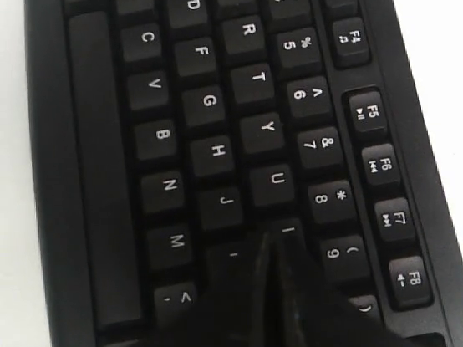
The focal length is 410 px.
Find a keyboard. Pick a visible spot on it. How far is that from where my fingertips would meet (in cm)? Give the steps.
Where the fingertips would meet: at (272, 282), depth ≈ 12.0 cm
Keyboard: at (193, 109), depth ≈ 15.0 cm
Ahead = object depth - fingertip depth = 15.0 - 12.0 = 3.0 cm
Right of the fingertips ≈ -2.8 cm
Down from the fingertips ≈ -5.4 cm
Straight-line distance = √(ahead² + right² + down²) = √(3.0² + (-2.8)² + (-5.4)²) = 6.8 cm
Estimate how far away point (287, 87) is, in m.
0.148
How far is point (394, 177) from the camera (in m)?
0.140
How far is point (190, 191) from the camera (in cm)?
14.6
